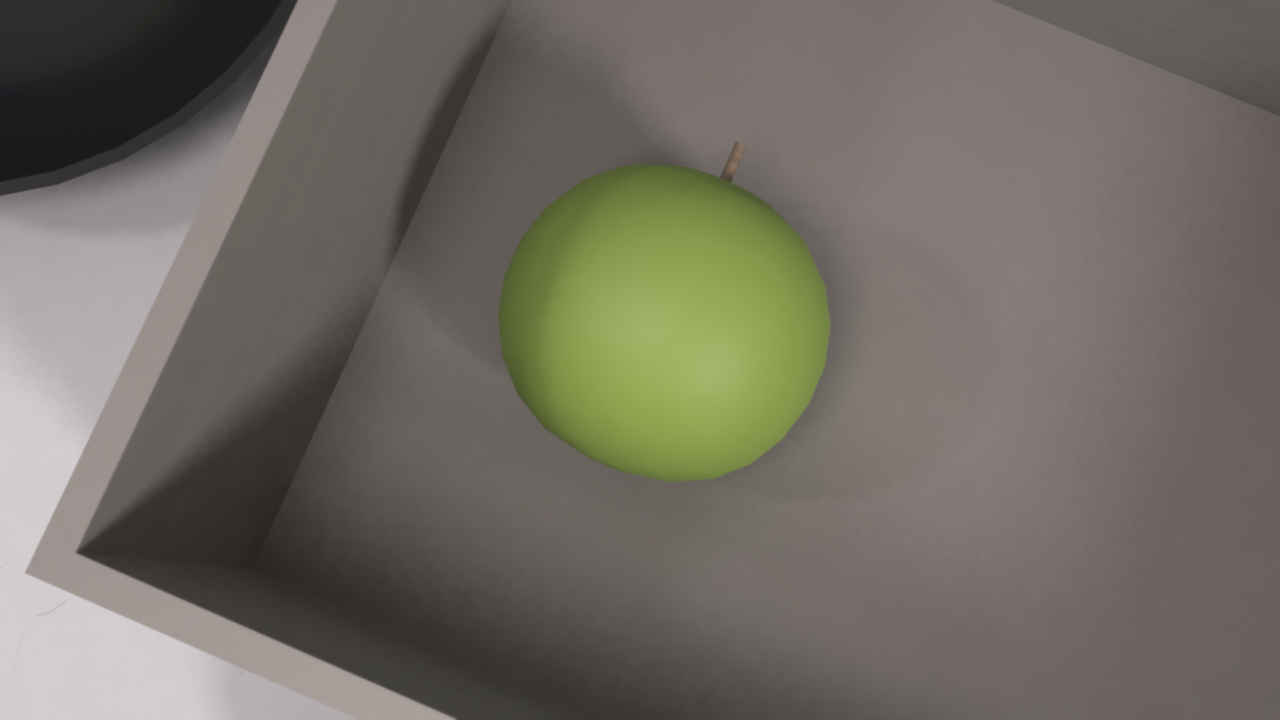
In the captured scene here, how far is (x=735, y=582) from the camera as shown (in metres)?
0.364

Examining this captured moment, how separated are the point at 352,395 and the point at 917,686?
5.60 inches

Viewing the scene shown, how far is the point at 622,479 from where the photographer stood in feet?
1.206

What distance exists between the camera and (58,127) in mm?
367

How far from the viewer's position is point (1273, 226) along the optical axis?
0.377 meters

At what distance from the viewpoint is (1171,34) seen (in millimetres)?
364

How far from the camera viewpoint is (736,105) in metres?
0.380

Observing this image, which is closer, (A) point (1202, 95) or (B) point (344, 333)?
(B) point (344, 333)

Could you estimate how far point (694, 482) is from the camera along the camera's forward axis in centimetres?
36.8

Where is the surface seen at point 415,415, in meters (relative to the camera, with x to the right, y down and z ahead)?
(-0.051, 0.013, 0.369)

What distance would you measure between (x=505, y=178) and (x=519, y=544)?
84mm

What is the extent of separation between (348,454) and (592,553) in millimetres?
59

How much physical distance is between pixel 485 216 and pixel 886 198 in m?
0.093

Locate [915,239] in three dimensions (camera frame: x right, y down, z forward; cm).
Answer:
(6.3, -2.8, 37.6)

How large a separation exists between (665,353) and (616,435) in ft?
0.070

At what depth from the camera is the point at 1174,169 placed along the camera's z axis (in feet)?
1.242

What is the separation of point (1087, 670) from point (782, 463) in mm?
81

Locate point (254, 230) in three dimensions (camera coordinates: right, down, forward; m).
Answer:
(-0.063, -0.021, 0.269)

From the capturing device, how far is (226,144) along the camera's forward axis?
0.382 metres
